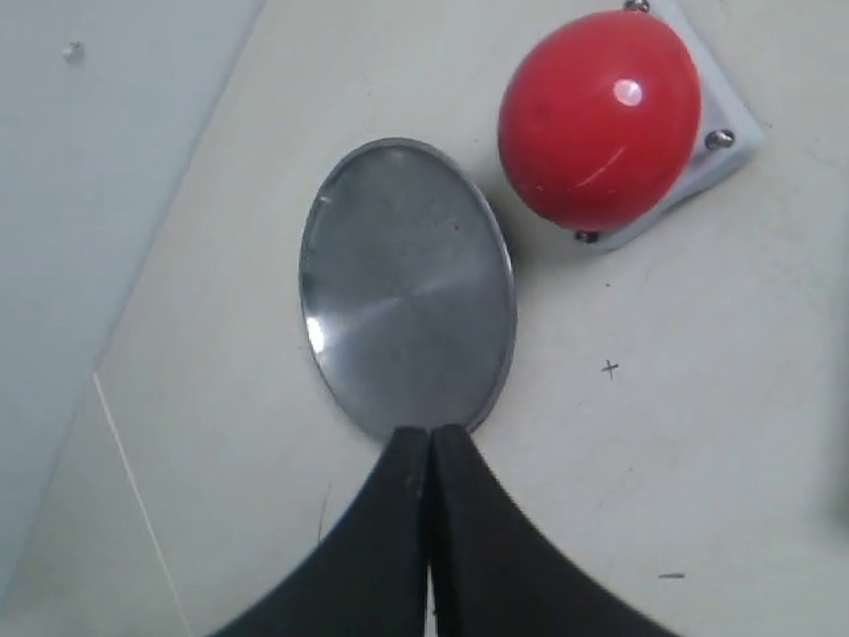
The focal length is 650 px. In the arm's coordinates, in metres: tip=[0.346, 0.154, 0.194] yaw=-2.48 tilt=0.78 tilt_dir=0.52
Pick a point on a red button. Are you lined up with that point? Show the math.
Red button: at (600, 120)
Where the gripper would land if it went straight down: (785, 289)
Gap right in the image ~ -0.056 m
Gap up in the image ~ 0.066 m
Image right, in the arm's axes = (cos(yaw), sin(yaw)) = (cos(-2.48), sin(-2.48)) = (-0.789, -0.614)
Image up, in the arm's axes = (-sin(yaw), cos(yaw)) = (0.614, -0.789)
Move = gap right * image right + gap up * image up = -0.056 * (-0.789, -0.614) + 0.066 * (0.614, -0.789) = (0.085, -0.018) m
New position = tip + move = (0.346, 0.154) + (0.085, -0.018) = (0.431, 0.136) m
Length of the move = sqrt(0.085**2 + (-0.018)**2) = 0.087 m
Lined up (within 0.02 m)? 0.087 >= 0.02, so no
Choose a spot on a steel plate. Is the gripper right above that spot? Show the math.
Steel plate: at (405, 284)
Where the gripper would land if it went straight down: (785, 289)
Gap right in the image ~ -0.227 m
Gap up in the image ~ -0.040 m
Image right, in the arm's axes = (cos(yaw), sin(yaw)) = (cos(-2.48), sin(-2.48)) = (-0.789, -0.614)
Image up, in the arm's axes = (-sin(yaw), cos(yaw)) = (0.614, -0.789)
Move = gap right * image right + gap up * image up = -0.227 * (-0.789, -0.614) + (-0.040) * (0.614, -0.789) = (0.155, 0.171) m
New position = tip + move = (0.346, 0.154) + (0.155, 0.171) = (0.501, 0.325) m
Length of the move = sqrt(0.155**2 + 0.171**2) = 0.231 m
Lined up (within 0.02 m)? 0.231 >= 0.02, so no
